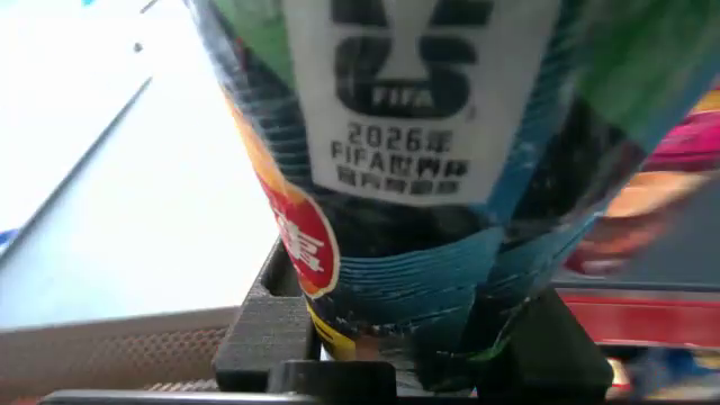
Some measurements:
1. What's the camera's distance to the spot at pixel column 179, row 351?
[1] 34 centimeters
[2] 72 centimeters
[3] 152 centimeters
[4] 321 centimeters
1
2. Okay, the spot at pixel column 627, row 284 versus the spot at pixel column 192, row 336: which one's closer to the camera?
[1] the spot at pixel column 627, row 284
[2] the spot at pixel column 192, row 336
1
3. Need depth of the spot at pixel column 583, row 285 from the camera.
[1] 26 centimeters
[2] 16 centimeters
1
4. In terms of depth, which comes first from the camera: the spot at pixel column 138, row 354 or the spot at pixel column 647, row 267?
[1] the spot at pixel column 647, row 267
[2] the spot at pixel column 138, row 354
1
